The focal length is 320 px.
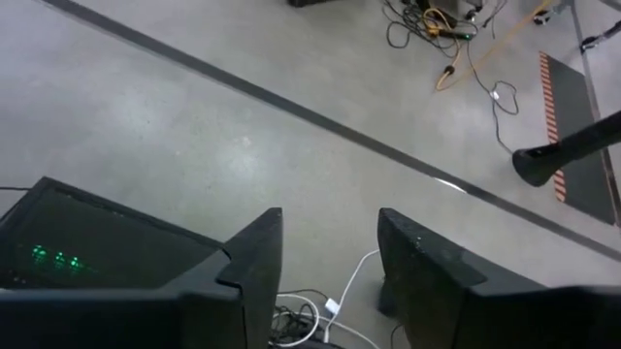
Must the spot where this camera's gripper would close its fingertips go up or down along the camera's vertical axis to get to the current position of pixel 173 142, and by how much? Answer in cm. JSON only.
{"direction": "up", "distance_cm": 14.8}

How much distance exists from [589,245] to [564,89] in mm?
1389

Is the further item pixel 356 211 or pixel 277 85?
pixel 277 85

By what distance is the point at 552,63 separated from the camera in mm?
2711

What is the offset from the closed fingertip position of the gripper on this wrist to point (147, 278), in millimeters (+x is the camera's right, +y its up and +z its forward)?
(-364, -214, 578)

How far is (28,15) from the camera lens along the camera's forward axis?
4.562 feet

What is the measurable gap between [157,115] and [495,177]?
1904 millimetres

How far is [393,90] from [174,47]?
1257mm

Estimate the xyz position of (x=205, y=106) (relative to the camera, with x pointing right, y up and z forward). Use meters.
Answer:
(-0.482, 0.309, 1.473)

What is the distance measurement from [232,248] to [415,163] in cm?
178.7

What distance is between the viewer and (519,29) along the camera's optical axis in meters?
2.775

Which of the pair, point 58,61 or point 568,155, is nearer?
point 58,61

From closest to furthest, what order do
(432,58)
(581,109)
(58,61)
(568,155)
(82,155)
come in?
(82,155) → (58,61) → (568,155) → (432,58) → (581,109)

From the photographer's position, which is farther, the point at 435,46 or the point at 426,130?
the point at 435,46

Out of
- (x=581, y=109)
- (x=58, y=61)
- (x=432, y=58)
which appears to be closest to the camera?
(x=58, y=61)

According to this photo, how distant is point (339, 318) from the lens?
1263mm

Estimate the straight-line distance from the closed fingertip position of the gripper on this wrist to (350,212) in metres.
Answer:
1.396

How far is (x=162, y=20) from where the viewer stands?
5.279ft

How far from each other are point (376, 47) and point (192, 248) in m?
1.805

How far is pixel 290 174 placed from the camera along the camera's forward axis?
4.799 ft

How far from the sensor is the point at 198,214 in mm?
1250

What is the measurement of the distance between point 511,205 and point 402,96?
3.013 feet

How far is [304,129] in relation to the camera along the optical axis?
1599 mm

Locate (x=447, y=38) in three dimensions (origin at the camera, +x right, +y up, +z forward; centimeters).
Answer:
(104.5, 100.9, 236.3)

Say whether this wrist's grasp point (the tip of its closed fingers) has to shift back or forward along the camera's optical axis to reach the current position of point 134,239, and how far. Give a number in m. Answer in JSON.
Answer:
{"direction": "forward", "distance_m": 0.602}

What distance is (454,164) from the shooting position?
6.092 ft

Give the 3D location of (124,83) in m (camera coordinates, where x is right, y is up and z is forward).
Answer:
(-0.818, 0.394, 1.396)
